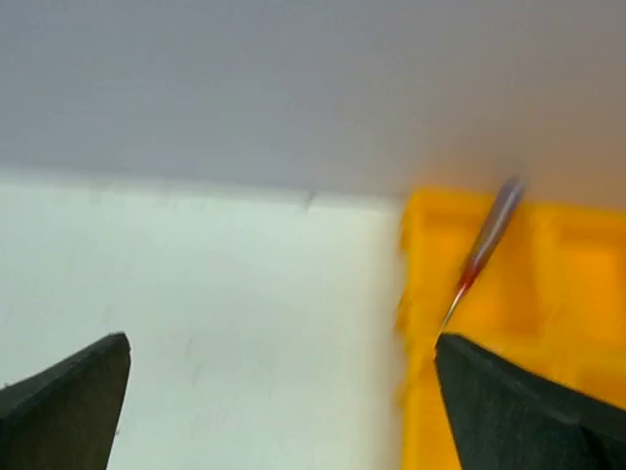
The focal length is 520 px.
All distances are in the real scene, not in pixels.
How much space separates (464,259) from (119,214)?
36.3 centimetres

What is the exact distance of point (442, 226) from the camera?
536mm

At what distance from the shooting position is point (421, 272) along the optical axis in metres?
0.453

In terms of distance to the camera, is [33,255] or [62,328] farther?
[33,255]

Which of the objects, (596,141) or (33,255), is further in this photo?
(33,255)

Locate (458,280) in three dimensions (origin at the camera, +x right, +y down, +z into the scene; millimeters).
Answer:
(142, 45, 510)

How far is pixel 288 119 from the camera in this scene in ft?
1.563

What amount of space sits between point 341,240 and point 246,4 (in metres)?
0.246

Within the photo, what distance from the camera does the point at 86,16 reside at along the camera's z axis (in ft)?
1.327

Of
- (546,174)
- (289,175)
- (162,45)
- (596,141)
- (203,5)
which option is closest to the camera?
(203,5)

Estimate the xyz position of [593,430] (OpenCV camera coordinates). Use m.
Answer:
(0.042, 0.029, 0.077)

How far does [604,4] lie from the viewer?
35.5 centimetres

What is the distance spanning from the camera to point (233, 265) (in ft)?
1.697

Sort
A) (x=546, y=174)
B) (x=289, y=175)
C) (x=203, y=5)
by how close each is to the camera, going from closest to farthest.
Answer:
1. (x=203, y=5)
2. (x=546, y=174)
3. (x=289, y=175)

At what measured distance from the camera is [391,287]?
511 mm

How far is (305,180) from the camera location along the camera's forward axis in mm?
547

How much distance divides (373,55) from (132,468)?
391mm

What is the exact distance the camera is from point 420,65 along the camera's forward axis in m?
0.412

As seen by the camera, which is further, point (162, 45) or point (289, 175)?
point (289, 175)

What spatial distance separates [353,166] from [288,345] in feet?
0.614

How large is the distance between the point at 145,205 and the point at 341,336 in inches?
9.95

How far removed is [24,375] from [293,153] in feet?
1.080

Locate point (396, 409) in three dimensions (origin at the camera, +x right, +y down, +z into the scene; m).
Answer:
(0.074, 0.155, 0.450)
